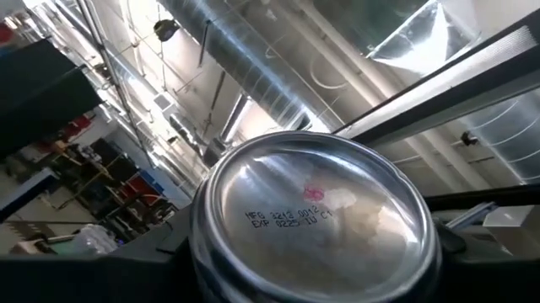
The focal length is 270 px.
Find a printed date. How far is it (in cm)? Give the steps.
Pixel: (290, 214)
Edge pixels: (249, 221), (332, 213)
Apparent size = sqrt((332 - 249)^2 + (221 - 213)^2) = 83 px
Actual size ≈ 2.5 cm
Depth = focal length * actual size / apparent size = 270 * 2.5 / 83 = 8.1 cm
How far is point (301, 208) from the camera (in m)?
0.08
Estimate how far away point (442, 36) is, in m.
1.10
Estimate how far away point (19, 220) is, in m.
3.40
